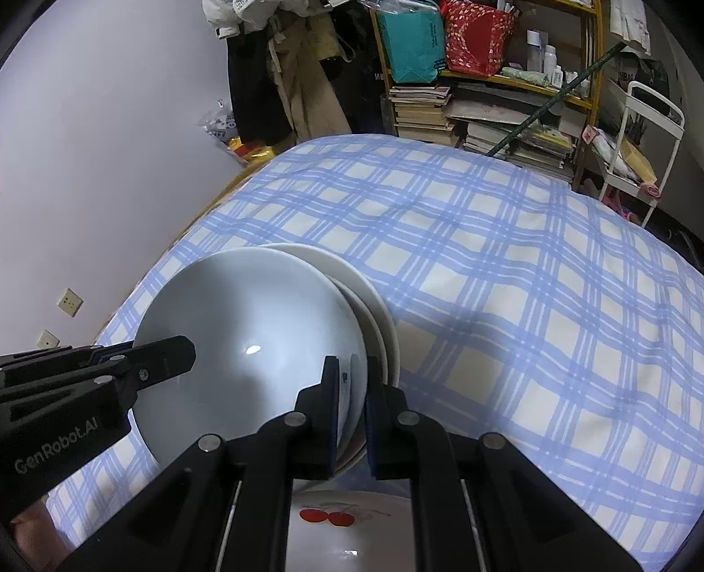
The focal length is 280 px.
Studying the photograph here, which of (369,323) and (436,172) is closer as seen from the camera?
(369,323)

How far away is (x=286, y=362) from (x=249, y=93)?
36.56 inches

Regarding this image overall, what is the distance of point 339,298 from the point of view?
0.347ft

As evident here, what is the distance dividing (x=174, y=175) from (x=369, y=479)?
1123 mm

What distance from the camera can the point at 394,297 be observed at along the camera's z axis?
0.20m

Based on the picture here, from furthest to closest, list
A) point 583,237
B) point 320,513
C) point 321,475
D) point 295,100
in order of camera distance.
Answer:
1. point 295,100
2. point 583,237
3. point 320,513
4. point 321,475

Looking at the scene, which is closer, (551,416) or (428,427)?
(428,427)

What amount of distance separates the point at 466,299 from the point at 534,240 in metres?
0.10

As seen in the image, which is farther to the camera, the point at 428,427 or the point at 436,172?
the point at 436,172

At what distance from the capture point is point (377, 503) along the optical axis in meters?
0.10

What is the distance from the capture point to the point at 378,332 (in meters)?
0.13

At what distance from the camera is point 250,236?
271 millimetres

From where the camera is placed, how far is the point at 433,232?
23.4 cm

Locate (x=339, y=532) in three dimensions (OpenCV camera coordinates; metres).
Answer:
(-0.006, 0.132, 0.105)

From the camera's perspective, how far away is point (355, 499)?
0.332 ft

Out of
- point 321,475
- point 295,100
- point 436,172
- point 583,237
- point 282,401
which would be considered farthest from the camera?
point 295,100

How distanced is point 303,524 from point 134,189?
1.10m

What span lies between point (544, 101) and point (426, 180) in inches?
27.73

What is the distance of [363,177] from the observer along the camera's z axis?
305 mm

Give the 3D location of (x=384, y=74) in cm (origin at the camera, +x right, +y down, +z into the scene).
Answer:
(11.0, -70.1, 71.9)

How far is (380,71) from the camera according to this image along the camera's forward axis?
2.529 feet

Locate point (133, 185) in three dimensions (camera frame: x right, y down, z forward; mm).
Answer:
(-785, -372, 724)

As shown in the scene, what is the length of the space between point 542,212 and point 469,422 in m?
0.21
